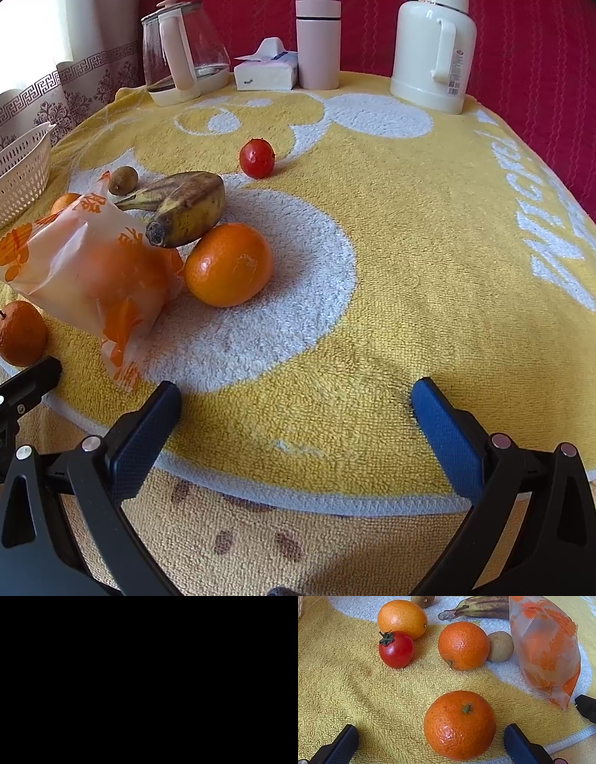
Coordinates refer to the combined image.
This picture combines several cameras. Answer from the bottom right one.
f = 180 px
| the tomato seen at column 395, row 648 est. width | 2.7 cm |
| the banana seen at column 478, row 607 to the plastic bag seen at column 544, row 648 straight line | 9.9 cm |
| distance camera to the plastic bag seen at column 544, row 648 | 8.9 cm |
| the banana seen at column 478, row 607 depth from viewpoint | 17.0 cm |
